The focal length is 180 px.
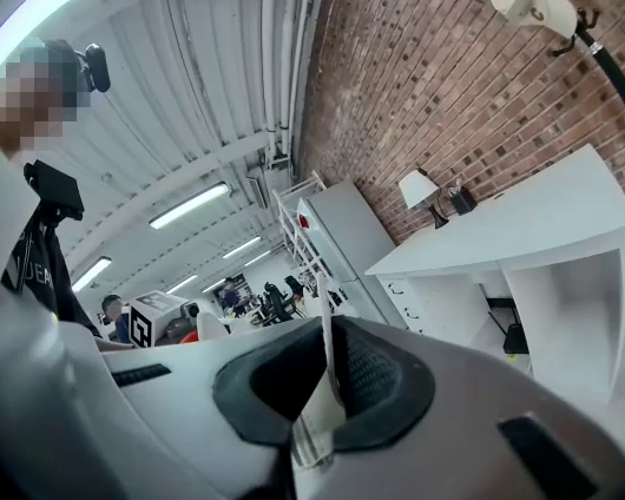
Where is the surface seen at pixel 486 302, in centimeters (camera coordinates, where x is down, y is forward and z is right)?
(39.8, 88.7, 117.2)

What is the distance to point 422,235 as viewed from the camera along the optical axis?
1044 millimetres

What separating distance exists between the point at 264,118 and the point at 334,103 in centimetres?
118.8

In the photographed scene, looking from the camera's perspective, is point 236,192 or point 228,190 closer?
point 228,190

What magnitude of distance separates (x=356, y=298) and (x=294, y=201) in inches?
53.90

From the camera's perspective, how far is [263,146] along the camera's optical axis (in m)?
2.202

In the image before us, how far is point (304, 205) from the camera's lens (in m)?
1.517

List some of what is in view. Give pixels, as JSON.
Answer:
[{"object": "white strap", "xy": [322, 401]}]

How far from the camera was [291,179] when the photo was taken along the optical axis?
3088 mm

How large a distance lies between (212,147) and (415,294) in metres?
2.655

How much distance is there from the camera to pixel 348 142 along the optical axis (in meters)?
1.429

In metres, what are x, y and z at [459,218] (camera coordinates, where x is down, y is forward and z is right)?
(-0.155, 0.775, 0.797)

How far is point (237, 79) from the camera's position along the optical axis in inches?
51.03

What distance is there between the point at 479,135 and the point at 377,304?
139.9 centimetres

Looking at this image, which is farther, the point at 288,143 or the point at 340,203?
the point at 288,143

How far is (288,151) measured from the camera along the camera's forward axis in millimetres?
2280

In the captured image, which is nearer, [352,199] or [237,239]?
[352,199]

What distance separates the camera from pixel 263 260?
4.737m
